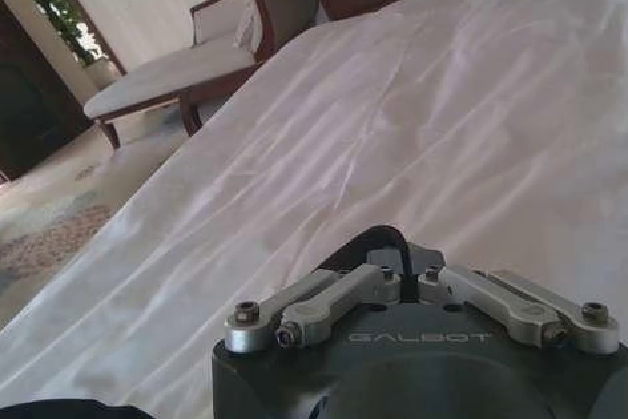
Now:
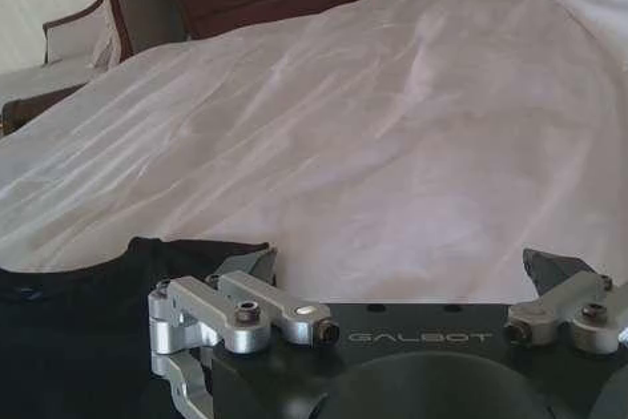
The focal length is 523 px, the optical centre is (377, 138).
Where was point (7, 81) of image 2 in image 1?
[164, 64]
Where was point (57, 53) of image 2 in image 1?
[204, 34]
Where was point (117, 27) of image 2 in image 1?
[258, 6]
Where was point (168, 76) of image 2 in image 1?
[338, 60]
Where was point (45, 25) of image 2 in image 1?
[192, 9]
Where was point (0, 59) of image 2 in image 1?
[156, 43]
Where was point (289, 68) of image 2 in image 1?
[471, 48]
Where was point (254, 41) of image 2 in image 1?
[417, 17]
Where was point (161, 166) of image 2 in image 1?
[369, 162]
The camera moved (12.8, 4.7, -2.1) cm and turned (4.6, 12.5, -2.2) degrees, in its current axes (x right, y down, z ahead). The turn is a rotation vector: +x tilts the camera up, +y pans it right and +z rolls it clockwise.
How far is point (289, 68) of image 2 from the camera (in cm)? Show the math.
Match in image 1: (471, 48)
Lens distortion: small
With the camera's turn undone = (471, 48) rotated by (-4.6, -12.5, 2.2) degrees = (358, 93)
Disparity in x = 358 - 289 = 69 px
Pixels from centre = 358 - 377 = -19 px
Depth = (focal length × move right - pixels from centre × move ahead) / disparity = (523 × 12.8 - (-19) × (-2.1)) / 69 = (6694.4 - 39.9) / 69 = 6654.5 / 69 = 96.4 cm
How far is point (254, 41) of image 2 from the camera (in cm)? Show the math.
Match in image 1: (417, 17)
Lens distortion: small
With the camera's turn undone = (417, 17) rotated by (-4.6, -12.5, 2.2) degrees = (306, 59)
Disparity in x = 306 - 254 = 52 px
Pixels from centre = 306 - 377 = -71 px
Depth = (focal length × move right - pixels from centre × move ahead) / disparity = (523 × 12.8 - (-71) × (-2.1)) / 52 = (6694.4 - 149.1) / 52 = 6545.3 / 52 = 125.9 cm
